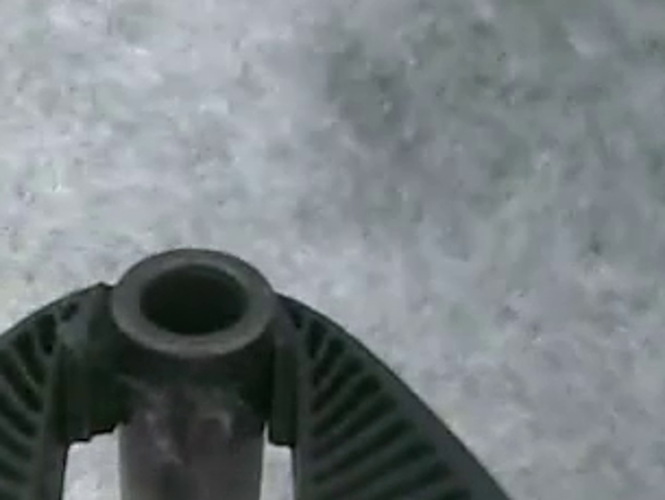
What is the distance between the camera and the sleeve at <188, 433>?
Its depth is about 4.8 inches.
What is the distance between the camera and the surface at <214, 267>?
Its depth is about 5.0 inches.
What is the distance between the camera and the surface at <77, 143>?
Its depth is about 7.7 inches.
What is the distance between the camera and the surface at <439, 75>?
Its depth is about 7.5 inches.
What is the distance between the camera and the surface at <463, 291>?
Its depth is about 7.6 inches.
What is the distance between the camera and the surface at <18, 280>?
Its depth is about 7.8 inches.
